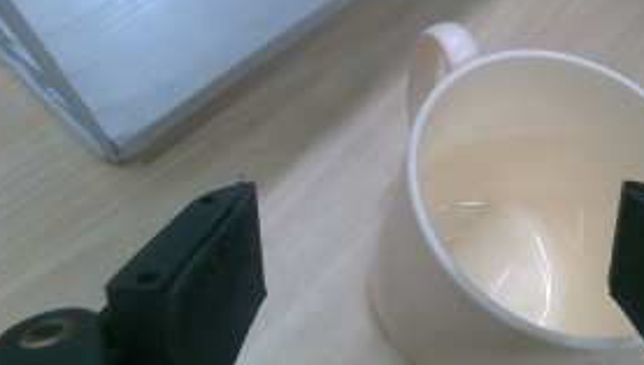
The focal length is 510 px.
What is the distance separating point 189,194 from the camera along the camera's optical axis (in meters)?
0.214

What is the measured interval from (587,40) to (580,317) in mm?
163

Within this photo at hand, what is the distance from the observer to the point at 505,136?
17.4 centimetres

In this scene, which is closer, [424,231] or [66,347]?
[66,347]

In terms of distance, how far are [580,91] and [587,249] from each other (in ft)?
0.213

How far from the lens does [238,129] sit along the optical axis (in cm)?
22.8

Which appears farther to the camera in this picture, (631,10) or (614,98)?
(631,10)

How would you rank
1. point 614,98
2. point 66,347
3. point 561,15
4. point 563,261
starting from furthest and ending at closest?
1. point 561,15
2. point 563,261
3. point 614,98
4. point 66,347

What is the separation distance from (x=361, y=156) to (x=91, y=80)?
0.117m

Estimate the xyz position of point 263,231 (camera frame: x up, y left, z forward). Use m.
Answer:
(-0.020, 0.023, 0.207)

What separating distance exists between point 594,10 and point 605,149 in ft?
0.516

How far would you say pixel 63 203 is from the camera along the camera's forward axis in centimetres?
21.1

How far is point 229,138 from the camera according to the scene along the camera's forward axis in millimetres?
226

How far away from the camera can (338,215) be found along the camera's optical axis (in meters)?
0.211

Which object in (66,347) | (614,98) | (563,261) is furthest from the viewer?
(563,261)

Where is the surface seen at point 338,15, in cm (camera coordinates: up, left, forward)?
(8.7, -0.9, 26.1)

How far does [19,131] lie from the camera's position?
8.88 inches

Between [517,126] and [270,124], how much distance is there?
0.110 meters

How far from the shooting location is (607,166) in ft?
0.517

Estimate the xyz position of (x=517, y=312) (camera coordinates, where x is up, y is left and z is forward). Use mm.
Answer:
(-52, -77, 191)

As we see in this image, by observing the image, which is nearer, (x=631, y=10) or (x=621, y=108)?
(x=621, y=108)

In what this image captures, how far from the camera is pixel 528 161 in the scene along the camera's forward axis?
0.597 feet
